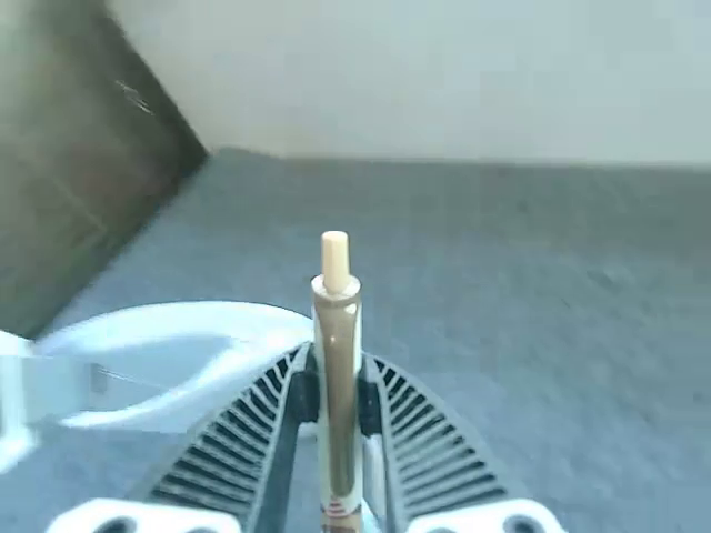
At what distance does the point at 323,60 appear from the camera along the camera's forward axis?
1.720 ft

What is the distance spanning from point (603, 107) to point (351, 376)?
39.9 centimetres

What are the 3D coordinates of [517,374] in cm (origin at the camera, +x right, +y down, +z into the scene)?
(10.6, 7.7, 35.9)

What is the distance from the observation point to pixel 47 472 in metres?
0.457

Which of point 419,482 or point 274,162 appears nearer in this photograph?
point 419,482

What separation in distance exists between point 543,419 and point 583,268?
13.4 centimetres

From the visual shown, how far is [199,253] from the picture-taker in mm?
622

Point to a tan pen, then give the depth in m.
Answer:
[336, 333], 0.117 m

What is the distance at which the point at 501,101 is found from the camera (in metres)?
0.466

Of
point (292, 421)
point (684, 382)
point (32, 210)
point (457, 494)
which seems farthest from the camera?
point (32, 210)

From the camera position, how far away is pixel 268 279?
537 millimetres

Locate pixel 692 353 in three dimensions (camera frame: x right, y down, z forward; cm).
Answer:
(21.0, 5.6, 32.5)

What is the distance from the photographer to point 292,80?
56.8 centimetres

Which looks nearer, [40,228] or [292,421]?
[292,421]

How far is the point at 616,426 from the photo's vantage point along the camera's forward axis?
31.2cm

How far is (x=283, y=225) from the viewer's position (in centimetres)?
59.5

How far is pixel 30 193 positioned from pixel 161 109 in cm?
20.2

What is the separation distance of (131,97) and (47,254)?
0.231m
